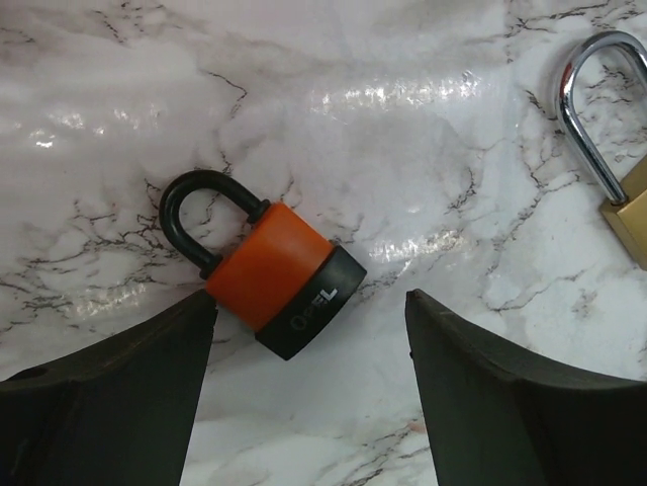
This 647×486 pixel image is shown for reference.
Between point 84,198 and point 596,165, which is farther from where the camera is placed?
point 596,165

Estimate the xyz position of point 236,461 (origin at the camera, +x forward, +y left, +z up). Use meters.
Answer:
(0.175, 0.040, -0.095)

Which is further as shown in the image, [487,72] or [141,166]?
[487,72]

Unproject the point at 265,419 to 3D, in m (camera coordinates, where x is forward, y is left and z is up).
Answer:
(0.174, 0.027, -0.076)

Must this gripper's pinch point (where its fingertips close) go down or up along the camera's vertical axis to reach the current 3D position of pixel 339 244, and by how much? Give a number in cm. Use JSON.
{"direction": "up", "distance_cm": 2.0}

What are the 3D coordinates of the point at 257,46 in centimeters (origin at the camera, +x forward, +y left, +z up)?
(13.8, 2.4, 7.1)

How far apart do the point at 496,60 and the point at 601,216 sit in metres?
0.094

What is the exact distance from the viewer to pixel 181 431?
115 mm

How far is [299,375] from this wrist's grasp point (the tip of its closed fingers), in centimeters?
4.4

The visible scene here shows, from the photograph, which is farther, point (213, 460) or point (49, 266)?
point (213, 460)

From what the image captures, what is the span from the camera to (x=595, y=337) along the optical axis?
0.687 ft

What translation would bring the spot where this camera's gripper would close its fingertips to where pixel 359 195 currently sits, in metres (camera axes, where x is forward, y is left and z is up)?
(0.011, -0.020, 0.040)

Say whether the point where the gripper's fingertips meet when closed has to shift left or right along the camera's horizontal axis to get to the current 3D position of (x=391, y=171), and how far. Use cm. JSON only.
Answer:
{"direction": "right", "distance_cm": 3.3}

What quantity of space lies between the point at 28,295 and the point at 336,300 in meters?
0.109

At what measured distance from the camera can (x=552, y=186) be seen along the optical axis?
7.11 inches

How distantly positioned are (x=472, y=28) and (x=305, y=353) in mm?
149

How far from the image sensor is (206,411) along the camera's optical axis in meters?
0.166

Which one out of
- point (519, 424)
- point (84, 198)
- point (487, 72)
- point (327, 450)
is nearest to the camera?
point (519, 424)

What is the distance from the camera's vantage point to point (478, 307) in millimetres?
186

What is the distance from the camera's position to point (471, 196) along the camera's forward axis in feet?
0.564

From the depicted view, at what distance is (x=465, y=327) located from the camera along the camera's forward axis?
103mm

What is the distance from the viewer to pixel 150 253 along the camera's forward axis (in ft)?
0.478

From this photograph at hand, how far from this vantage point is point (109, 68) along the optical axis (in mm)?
129

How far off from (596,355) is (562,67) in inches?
5.91

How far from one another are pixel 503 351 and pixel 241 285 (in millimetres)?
86

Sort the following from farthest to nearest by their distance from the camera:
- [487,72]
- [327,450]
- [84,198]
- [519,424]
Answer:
[327,450]
[487,72]
[84,198]
[519,424]

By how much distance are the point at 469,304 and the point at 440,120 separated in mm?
84
